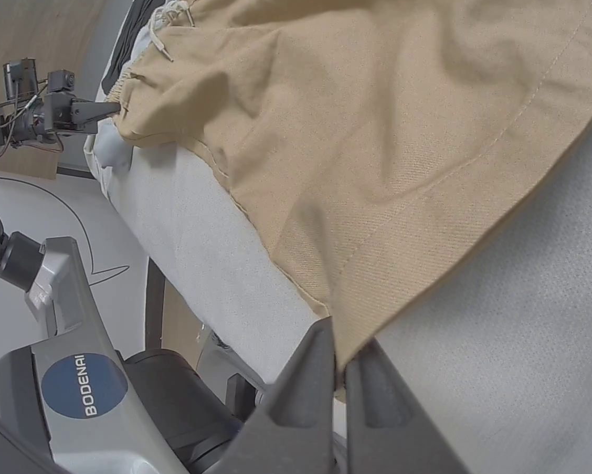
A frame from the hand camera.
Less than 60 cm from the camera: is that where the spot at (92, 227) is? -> no
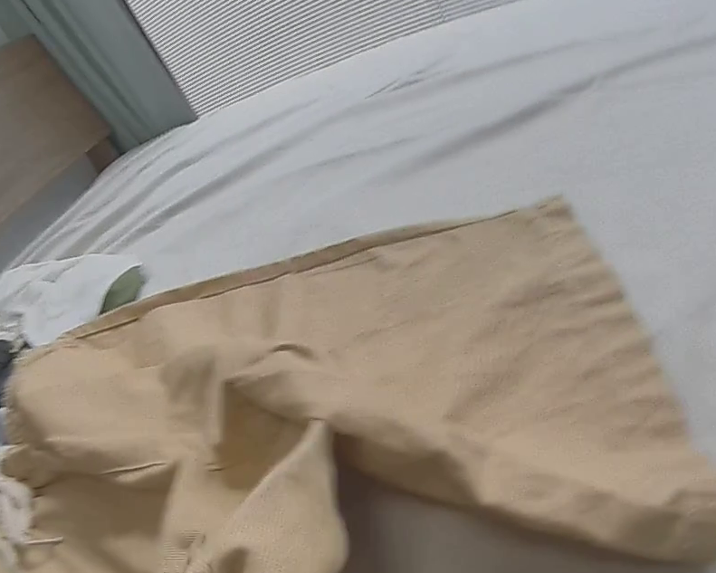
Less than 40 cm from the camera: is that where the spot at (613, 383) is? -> yes
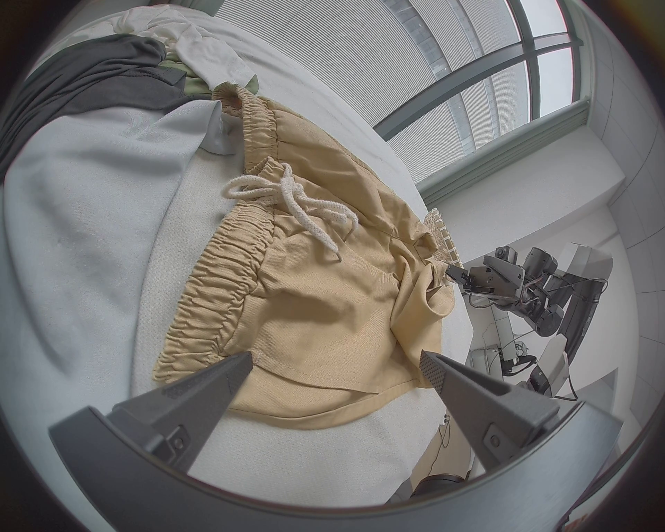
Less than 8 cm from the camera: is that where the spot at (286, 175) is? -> no
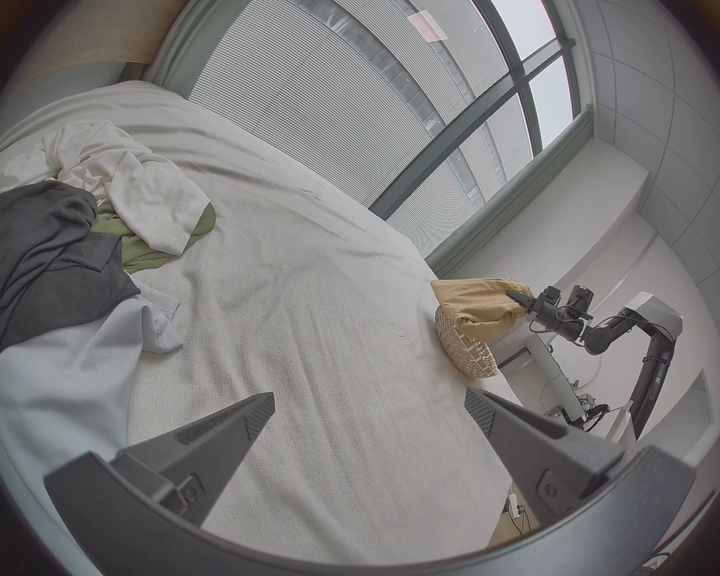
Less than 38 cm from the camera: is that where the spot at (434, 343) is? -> no
